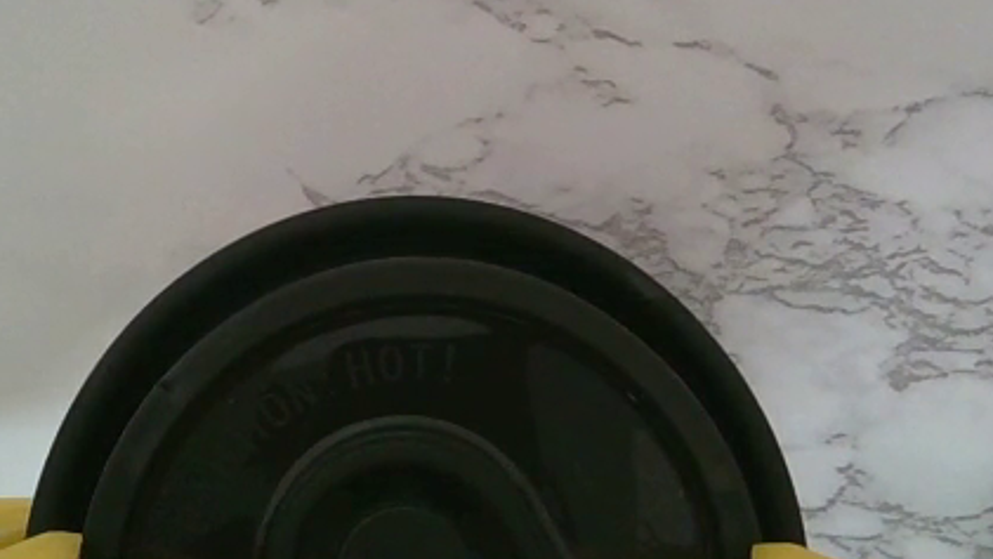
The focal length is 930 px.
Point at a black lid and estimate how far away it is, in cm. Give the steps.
Position in the image: (421, 489)
Endpoints: (36, 499), (791, 495)
Apparent size = √((791 - 36)² + (499 - 495)²) = 755 px
True size ≈ 8.1 cm
Distance from the camera = focal length × true size / apparent size = 930 × 8.1 / 755 = 10.0 cm
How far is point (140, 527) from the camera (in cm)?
9.4
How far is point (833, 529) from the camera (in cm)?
16.5
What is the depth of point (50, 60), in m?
0.211
